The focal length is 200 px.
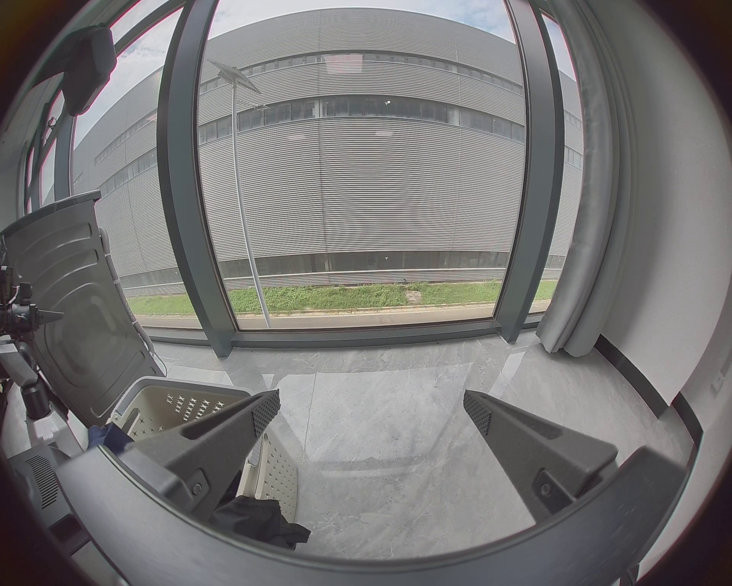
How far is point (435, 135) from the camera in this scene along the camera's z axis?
615 millimetres

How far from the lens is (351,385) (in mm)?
732

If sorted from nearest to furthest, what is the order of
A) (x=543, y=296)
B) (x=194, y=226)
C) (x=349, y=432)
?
(x=349, y=432), (x=194, y=226), (x=543, y=296)

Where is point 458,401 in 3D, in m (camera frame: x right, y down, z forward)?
(0.342, 0.408, 0.644)

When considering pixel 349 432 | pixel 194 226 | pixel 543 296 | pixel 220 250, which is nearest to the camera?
pixel 349 432

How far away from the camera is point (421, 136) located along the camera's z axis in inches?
24.28

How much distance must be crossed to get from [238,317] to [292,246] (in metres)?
0.50

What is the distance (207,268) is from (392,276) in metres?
0.83

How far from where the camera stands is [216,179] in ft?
2.04

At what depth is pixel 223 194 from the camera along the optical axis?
0.66 m

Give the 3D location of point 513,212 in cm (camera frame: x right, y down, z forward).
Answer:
(69.2, -37.6, 76.6)

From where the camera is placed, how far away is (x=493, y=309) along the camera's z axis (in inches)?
39.73

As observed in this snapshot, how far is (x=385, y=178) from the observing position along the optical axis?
2.261 ft

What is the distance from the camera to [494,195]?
28.72 inches

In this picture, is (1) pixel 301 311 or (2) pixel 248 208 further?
(1) pixel 301 311

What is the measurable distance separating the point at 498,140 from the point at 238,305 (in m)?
1.43

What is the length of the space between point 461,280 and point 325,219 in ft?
2.25

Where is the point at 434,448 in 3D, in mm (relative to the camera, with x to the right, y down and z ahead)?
(209, 483, 497)

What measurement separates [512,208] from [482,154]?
292 mm

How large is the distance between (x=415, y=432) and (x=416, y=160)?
0.96 metres

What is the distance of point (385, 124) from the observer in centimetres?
59.3

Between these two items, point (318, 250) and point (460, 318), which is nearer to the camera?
point (318, 250)

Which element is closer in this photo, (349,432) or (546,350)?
(349,432)
